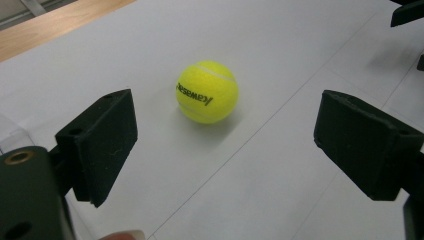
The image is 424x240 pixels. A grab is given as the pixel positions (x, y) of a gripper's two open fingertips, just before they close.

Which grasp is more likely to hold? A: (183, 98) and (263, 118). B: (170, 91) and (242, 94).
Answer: B

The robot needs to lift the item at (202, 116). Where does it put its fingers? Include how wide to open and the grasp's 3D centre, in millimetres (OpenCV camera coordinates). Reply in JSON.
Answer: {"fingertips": [[166, 93], [247, 99]], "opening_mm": 86, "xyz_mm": [-6, -25, 230]}

